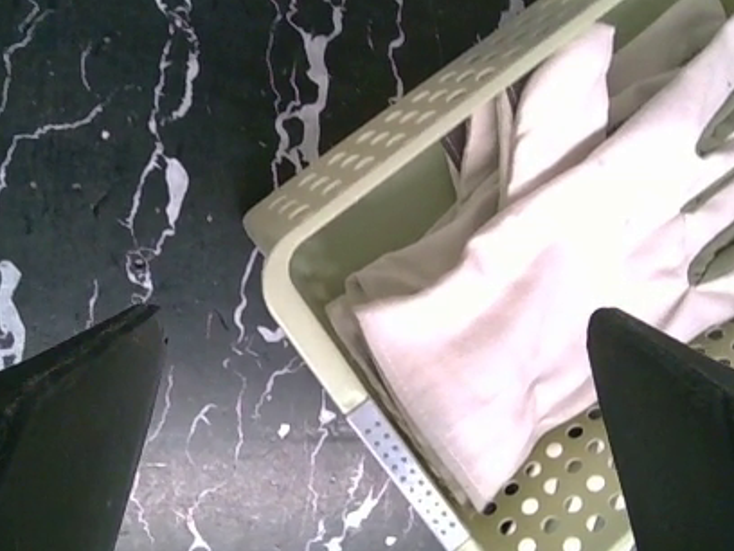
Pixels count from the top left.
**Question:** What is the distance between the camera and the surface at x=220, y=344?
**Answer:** Close to 308mm.

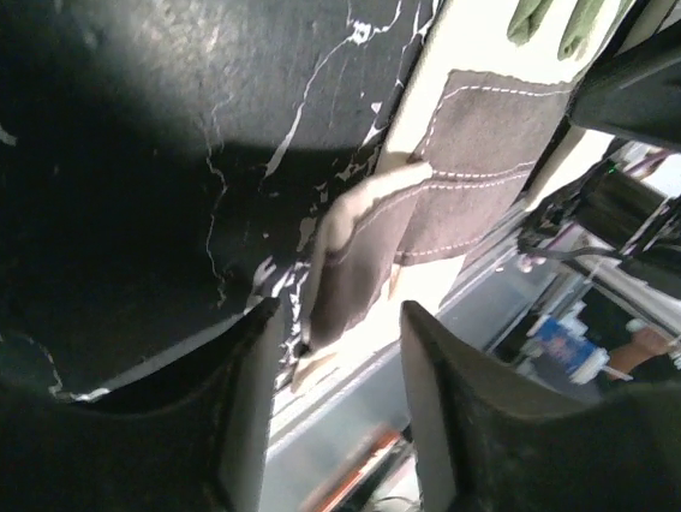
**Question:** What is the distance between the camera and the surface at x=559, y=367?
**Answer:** Close to 995mm.

